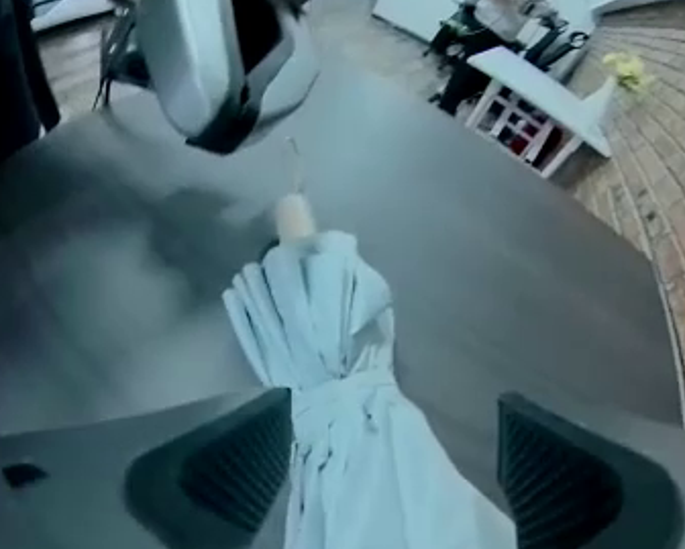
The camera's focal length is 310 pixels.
distance the surface at (616, 462) to the folded umbrella at (329, 331) = 16.1 cm.
the surface at (418, 376) depth (from camera) = 22.8 cm.
est. distance the surface at (188, 245) to the surface at (533, 147) = 118.7 cm.
larger camera distance the surface at (616, 462) or the surface at (139, 107) = The surface at (139, 107).
nearer to lens (the folded umbrella at (329, 331) / the surface at (188, 245)) = The folded umbrella at (329, 331).
camera-nearest of the surface at (380, 43) and the surface at (533, 147) = The surface at (533, 147).
spatial distance the surface at (522, 372) to the surface at (418, 376) = 10.5 cm.
